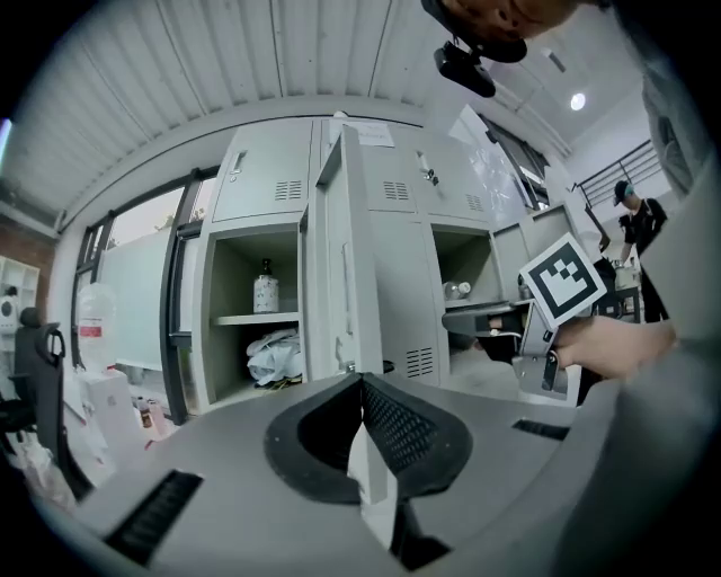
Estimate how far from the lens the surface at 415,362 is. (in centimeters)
36.2
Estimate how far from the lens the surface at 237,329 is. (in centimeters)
49.0
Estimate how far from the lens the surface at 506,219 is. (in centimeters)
59.2
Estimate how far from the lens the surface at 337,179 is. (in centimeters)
21.5
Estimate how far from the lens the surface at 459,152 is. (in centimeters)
53.1
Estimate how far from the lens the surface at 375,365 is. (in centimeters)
12.3
